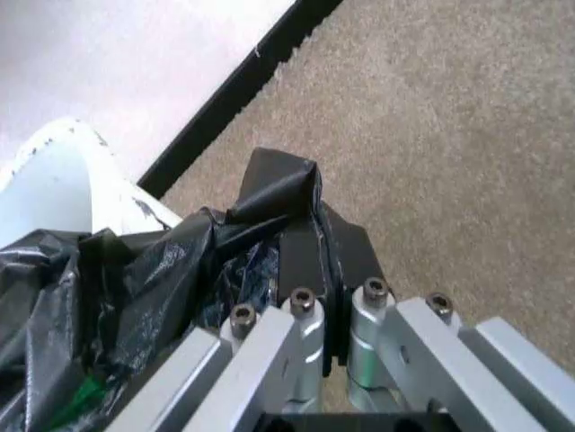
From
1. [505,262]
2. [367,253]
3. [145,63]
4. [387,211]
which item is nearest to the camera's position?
[367,253]

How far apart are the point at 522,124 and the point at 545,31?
8.3 centimetres

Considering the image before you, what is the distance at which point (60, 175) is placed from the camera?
9.13 inches

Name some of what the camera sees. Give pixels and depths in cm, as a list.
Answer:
- bag (180, 271): 11.4 cm
- bin (64, 189): 24.2 cm

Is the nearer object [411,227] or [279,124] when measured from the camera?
[411,227]

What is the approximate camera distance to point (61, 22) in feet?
1.205

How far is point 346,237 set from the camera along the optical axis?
0.390 ft

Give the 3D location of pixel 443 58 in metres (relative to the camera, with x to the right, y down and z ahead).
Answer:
(0.194, -0.146, 0.357)

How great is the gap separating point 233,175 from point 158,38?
0.187 m

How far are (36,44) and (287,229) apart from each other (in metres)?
0.438

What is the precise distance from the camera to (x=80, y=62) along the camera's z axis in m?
0.401

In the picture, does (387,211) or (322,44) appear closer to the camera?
(387,211)

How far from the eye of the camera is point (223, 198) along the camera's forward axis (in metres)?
0.497

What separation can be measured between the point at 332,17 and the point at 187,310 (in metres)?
0.470

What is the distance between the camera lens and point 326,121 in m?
0.427

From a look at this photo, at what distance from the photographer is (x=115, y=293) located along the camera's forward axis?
0.367ft

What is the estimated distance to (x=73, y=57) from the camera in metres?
0.394

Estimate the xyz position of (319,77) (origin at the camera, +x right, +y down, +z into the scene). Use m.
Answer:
(0.054, -0.163, 0.459)
